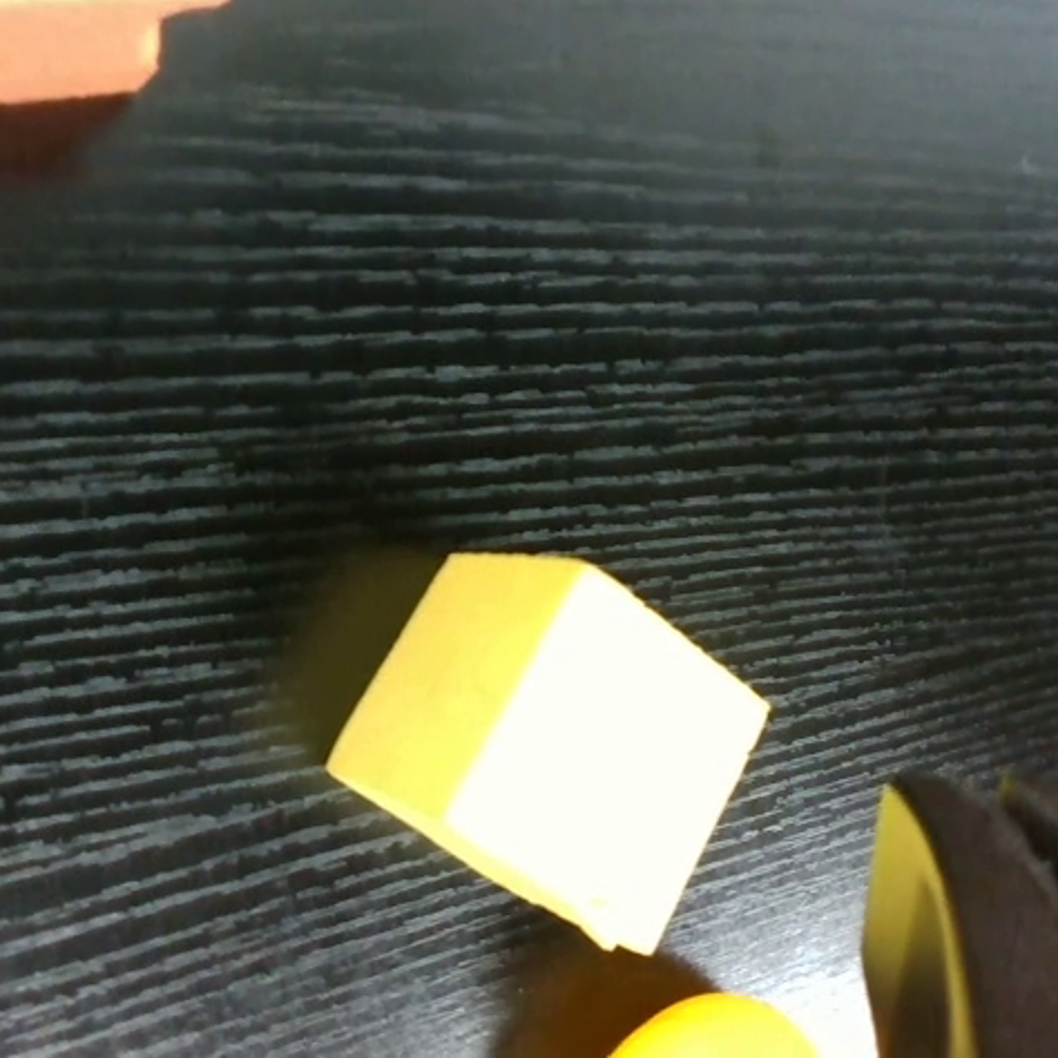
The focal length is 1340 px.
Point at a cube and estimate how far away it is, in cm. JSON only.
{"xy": [539, 724], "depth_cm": 16.0}
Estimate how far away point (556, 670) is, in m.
0.161
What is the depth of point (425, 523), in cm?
19.8
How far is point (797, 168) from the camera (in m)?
0.234
